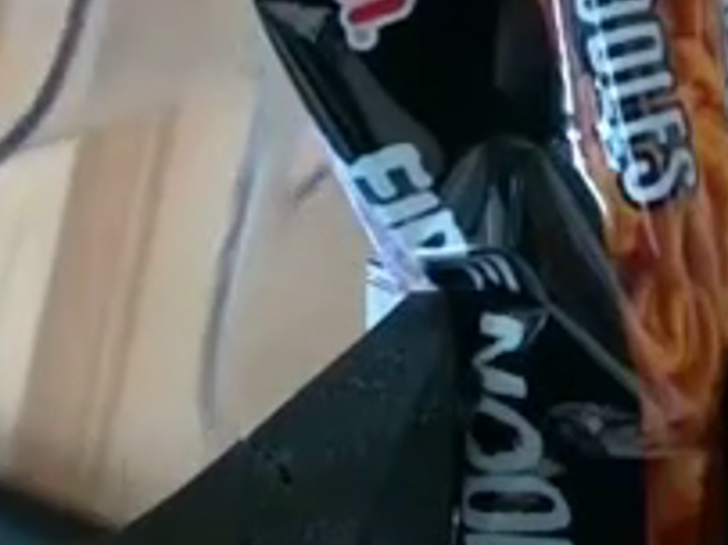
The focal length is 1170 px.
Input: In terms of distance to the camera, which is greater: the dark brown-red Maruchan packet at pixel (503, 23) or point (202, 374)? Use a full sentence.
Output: Of the dark brown-red Maruchan packet at pixel (503, 23) and point (202, 374), the one sitting further away is point (202, 374).
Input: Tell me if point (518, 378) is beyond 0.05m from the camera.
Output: yes
